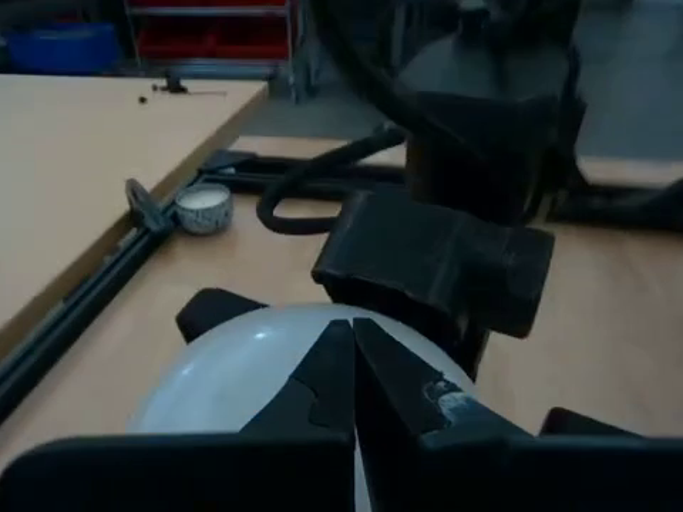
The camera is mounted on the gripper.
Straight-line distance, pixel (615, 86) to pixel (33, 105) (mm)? Around 3474 mm, point to point.
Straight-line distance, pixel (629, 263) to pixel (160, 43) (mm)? Around 3155 mm, point to point.
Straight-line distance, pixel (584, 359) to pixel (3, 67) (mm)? Around 3260 mm, point to point.
